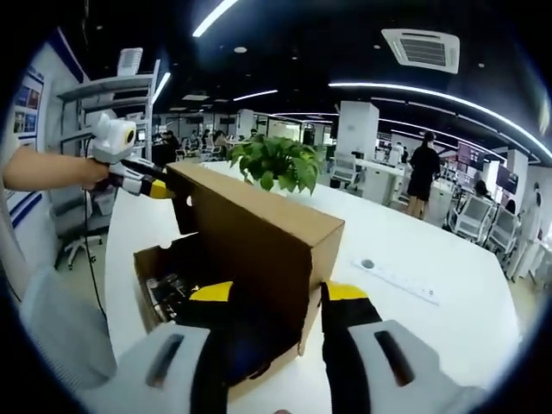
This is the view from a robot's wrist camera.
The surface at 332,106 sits 5.191 m from the camera.
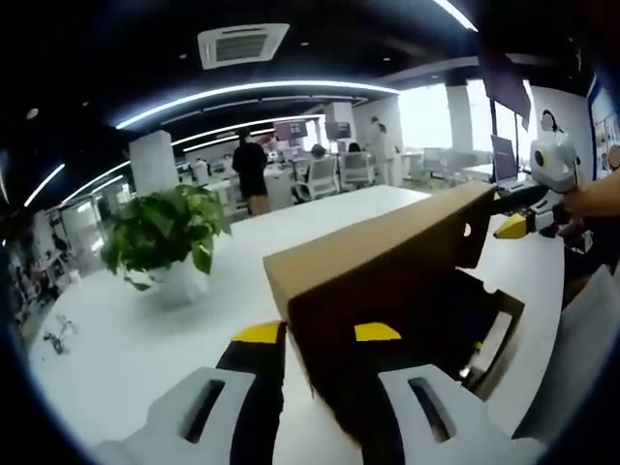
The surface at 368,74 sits 3.807 m from the camera.
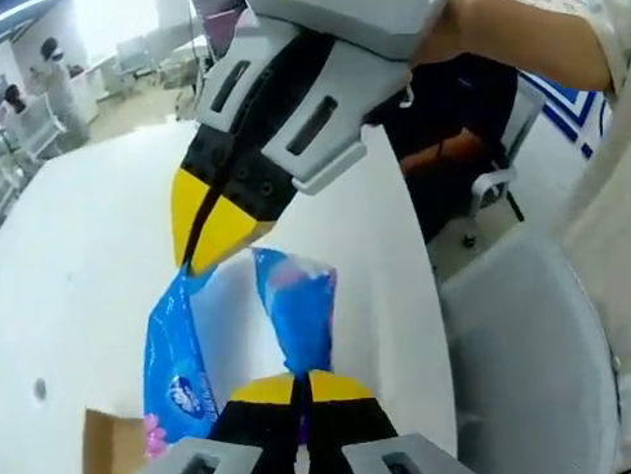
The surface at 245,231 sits 0.105 m from the camera.
